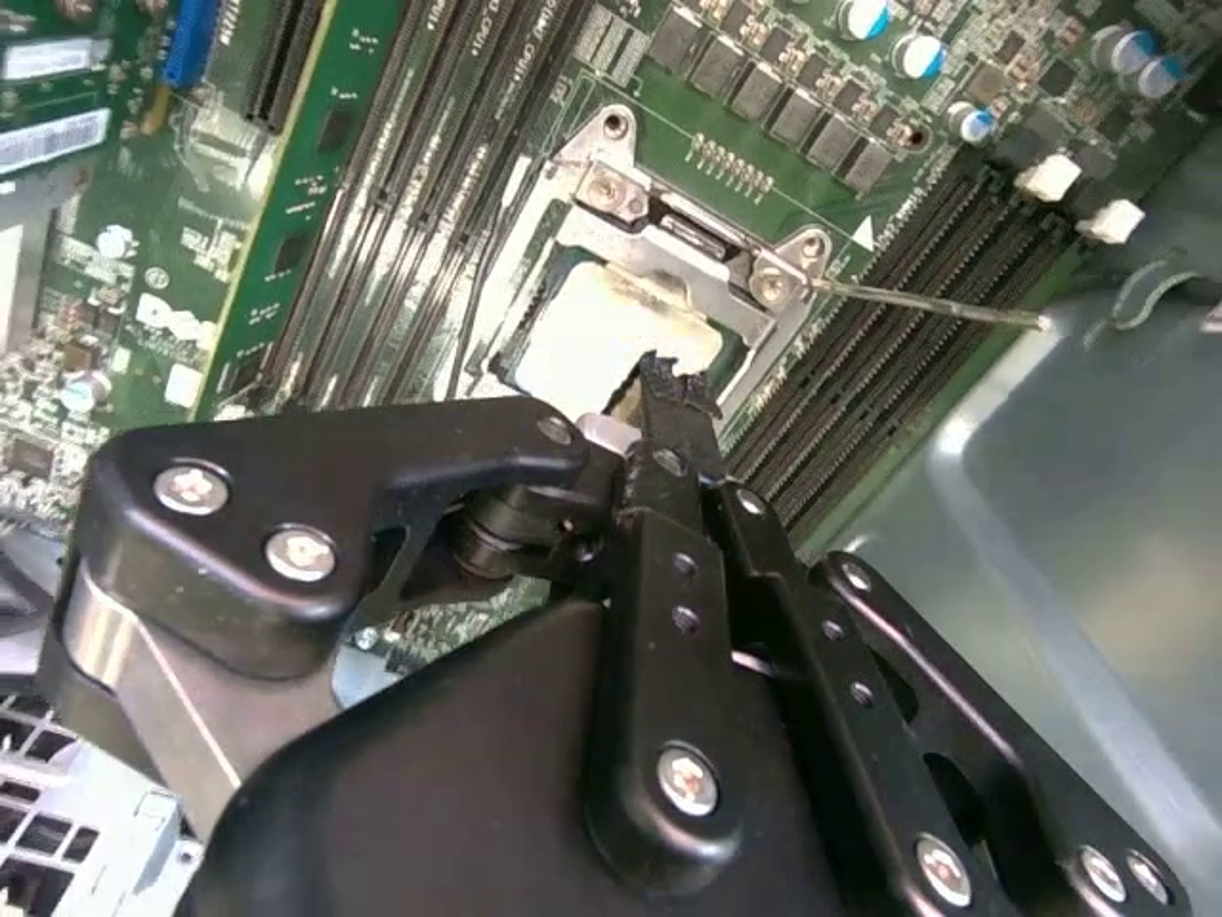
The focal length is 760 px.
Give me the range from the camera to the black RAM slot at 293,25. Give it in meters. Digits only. 0.150
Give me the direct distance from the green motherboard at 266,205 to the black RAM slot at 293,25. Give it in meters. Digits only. 0.038
